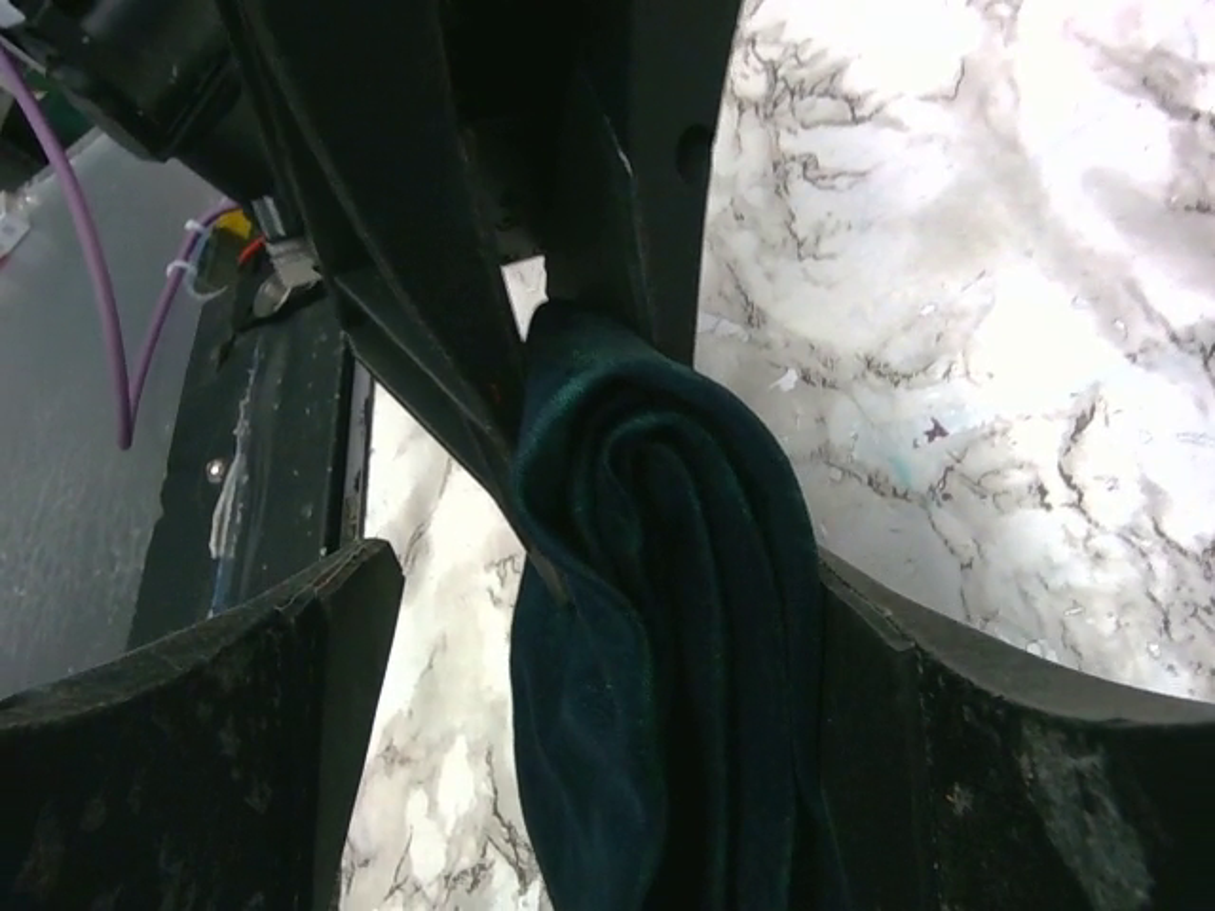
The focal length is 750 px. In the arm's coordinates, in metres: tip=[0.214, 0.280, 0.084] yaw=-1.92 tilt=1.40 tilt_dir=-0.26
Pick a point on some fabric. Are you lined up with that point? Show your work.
Fabric: pixel (665, 674)
Where the gripper would land if lowered vertically: (716, 642)
Error right in the picture ≈ 0.023 m (measured in the arm's xy plane; from this camera angle, the point appears left of the landing spot)
Error up in the picture ≈ -0.028 m
Picture right, in the arm's axes = (cos(yaw), sin(yaw)) = (cos(-1.92), sin(-1.92)) = (-0.342, -0.940)
Picture up, in the arm's axes = (-sin(yaw), cos(yaw)) = (0.940, -0.342)
Move = error right · picture right + error up · picture up = 0.023 · (-0.342, -0.940) + (-0.028) · (0.940, -0.342) = (-0.034, -0.012) m
New position = tip + move = (0.214, 0.280) + (-0.034, -0.012) = (0.180, 0.268) m
Distance to move = √((-0.034)² + (-0.012)²) = 0.036 m
Lined up (within 0.02 m)? 0.036 ≥ 0.02, so no
